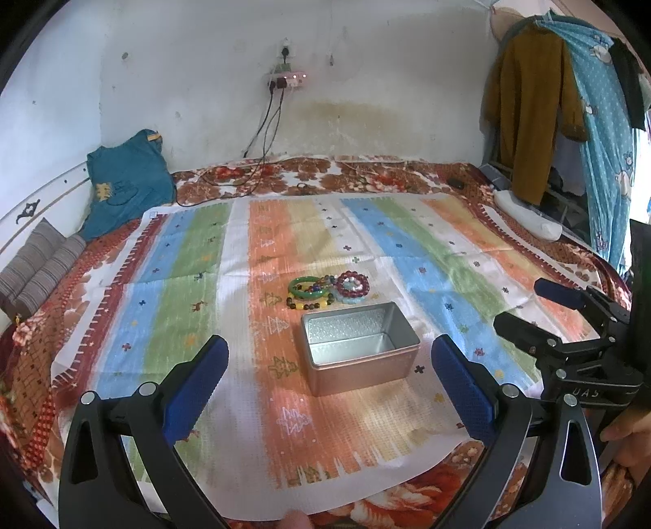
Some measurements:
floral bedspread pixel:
<326, 174>
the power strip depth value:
805 mm
